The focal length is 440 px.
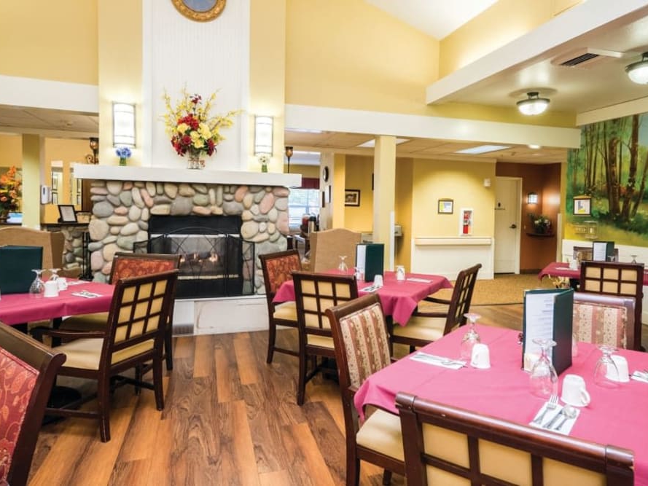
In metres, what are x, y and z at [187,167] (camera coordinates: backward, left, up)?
(-4.76, 1.48, 0.82)

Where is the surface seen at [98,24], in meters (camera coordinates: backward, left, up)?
(-4.66, 2.39, 2.32)

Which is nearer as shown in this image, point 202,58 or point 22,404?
point 22,404

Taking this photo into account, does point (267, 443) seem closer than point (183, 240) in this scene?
Yes

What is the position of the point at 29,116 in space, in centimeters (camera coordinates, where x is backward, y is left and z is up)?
(-584, 389, 168)

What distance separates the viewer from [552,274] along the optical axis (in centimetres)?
467

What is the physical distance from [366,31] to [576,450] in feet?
18.8

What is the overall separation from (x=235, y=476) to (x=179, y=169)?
327 centimetres

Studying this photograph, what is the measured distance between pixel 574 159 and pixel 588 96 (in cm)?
126

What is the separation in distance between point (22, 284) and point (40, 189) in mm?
5249

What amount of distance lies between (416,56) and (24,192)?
649 cm

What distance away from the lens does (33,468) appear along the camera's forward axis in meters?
2.24

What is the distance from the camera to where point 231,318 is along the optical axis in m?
4.83

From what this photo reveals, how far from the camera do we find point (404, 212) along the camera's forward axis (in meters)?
8.58

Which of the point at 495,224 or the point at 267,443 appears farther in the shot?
the point at 495,224

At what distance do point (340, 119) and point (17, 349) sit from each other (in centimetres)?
475

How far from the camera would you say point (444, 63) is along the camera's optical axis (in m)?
5.83

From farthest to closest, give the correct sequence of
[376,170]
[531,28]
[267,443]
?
1. [376,170]
2. [531,28]
3. [267,443]

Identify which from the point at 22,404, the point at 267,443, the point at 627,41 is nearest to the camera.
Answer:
the point at 22,404

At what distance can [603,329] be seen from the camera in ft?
7.13

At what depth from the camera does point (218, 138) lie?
4.71 metres

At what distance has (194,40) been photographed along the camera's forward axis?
4726 mm

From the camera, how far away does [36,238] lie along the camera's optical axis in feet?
16.6
